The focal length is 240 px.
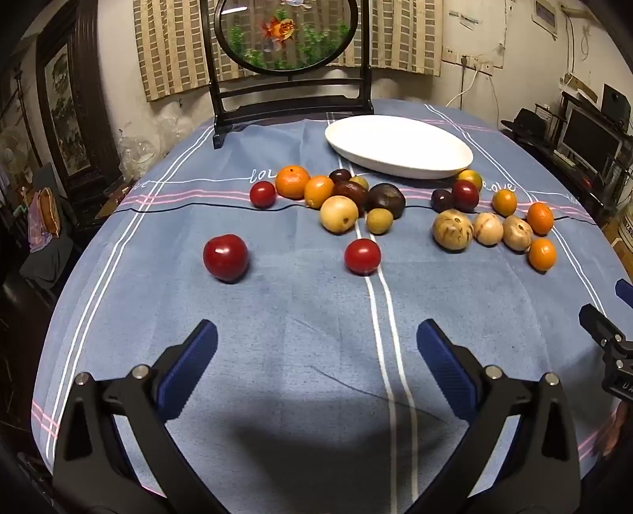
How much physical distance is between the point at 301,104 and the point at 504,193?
0.450 metres

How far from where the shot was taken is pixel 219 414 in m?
0.129

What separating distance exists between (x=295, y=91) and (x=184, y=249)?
1.075 meters

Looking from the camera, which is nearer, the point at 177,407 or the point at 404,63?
the point at 177,407

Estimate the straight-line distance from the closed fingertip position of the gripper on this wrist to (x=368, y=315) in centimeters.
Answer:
6.8

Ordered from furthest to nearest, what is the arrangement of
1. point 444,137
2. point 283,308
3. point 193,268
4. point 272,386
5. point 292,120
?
point 292,120, point 444,137, point 193,268, point 283,308, point 272,386

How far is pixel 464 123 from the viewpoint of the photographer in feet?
1.612

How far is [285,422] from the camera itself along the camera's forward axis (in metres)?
0.127

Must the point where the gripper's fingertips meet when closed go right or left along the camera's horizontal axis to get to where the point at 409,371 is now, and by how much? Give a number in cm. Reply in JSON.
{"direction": "right", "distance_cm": 6.6}

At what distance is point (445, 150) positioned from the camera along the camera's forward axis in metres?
0.377

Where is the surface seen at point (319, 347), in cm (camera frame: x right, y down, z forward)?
(0.2, 6.9, 16.6)

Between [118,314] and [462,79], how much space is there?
5.000 ft

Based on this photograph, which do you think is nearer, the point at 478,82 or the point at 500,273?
the point at 500,273

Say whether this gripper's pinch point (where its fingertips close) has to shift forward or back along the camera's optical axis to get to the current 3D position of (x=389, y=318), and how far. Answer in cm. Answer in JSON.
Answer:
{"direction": "forward", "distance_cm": 4.9}

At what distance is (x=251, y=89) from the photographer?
1.432 ft

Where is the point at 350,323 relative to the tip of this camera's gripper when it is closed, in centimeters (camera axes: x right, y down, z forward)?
(2.7, 2.0, 4.8)

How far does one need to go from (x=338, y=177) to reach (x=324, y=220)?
0.083 m

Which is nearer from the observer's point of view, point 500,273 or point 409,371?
point 409,371

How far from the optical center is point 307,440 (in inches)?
4.66

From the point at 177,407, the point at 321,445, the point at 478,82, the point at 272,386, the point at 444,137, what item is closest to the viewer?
the point at 177,407

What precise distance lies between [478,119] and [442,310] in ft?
2.270

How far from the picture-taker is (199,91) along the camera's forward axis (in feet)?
3.066

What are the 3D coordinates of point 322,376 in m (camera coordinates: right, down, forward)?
(0.004, 0.085, 0.150)

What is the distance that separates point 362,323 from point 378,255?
0.060 meters

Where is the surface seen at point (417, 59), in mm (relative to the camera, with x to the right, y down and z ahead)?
(451, -852, 761)

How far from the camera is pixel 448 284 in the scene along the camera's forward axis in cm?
19.7

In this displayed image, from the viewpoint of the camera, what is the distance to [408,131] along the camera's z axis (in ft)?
1.411
